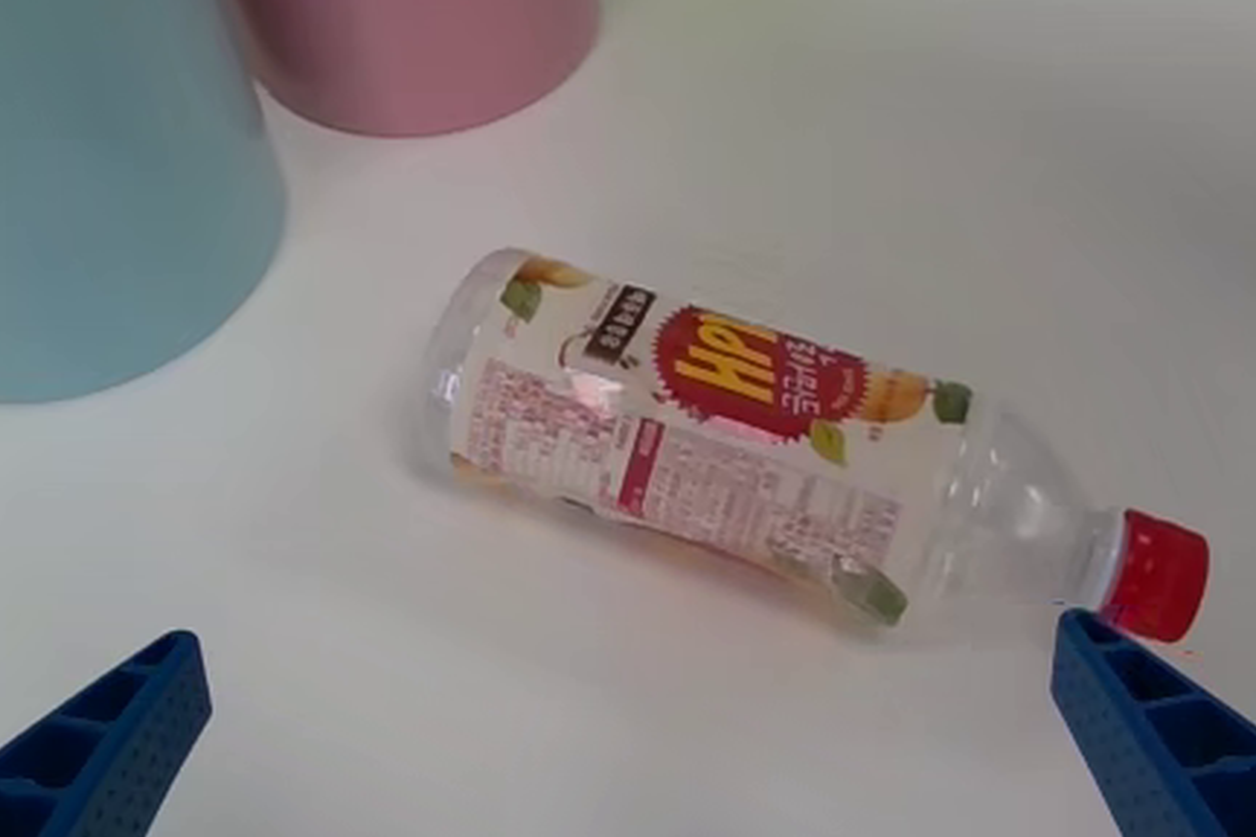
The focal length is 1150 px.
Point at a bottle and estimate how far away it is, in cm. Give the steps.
Location: (885, 495)
Edges: (429, 356), (1202, 593)
Span in pixels = √((1202 - 429)² + (593 - 356)²) = 809 px
Physical span ≈ 20.9 cm
Depth = focal length · physical span / span in pixels = 1150 · 20.9 / 809 = 29.7 cm
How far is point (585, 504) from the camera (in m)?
0.318
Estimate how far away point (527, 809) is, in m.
0.297
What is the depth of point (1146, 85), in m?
0.454
